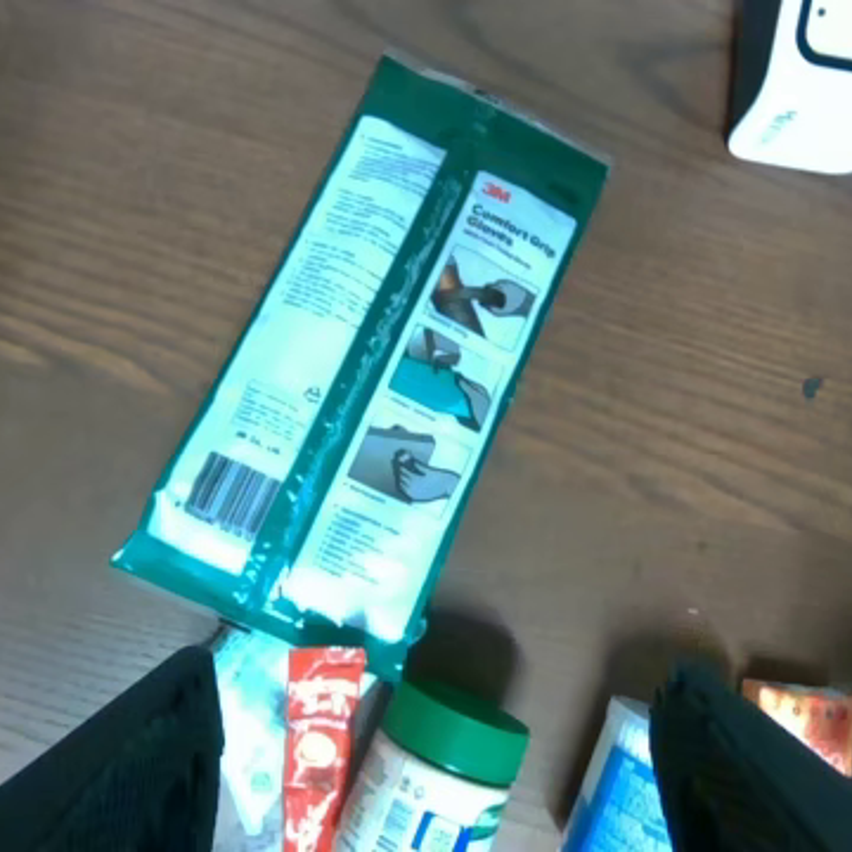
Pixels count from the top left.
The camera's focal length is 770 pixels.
Which of the green packet at pixel (294, 531) or the green-lidded jar sits with a smaller gap to the image's upper border?
[a] the green packet
[b] the green-lidded jar
=> [a] the green packet
To pass between the green-lidded jar and the green packet at pixel (294, 531) without going around either, which side of the green-lidded jar should the fingers skim past, right or left?
[a] right
[b] left
=> [b] left
Which of the green packet at pixel (294, 531) or the green-lidded jar would come nearer the other if slid leftward in the camera's view?
[a] the green-lidded jar
[b] the green packet
=> [a] the green-lidded jar
Scrolling through this picture from its lower end, which of the red sachet at pixel (327, 670) or the green packet at pixel (294, 531) do you come across first?
[a] the red sachet
[b] the green packet
=> [a] the red sachet
